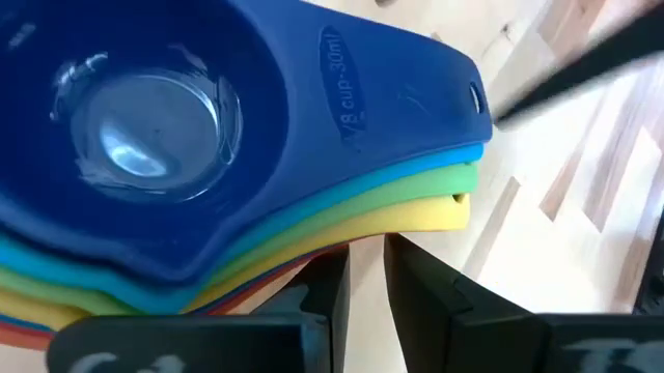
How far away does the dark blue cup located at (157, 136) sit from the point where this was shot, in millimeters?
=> 99 mm
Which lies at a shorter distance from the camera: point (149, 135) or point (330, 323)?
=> point (330, 323)
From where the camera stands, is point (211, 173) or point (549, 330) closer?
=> point (549, 330)
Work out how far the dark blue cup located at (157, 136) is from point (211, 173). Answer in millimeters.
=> 20 mm
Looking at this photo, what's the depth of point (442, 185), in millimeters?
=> 99 mm
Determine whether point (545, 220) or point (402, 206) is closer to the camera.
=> point (402, 206)
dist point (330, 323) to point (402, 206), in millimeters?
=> 49 mm
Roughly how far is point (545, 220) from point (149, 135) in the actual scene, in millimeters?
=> 237 mm
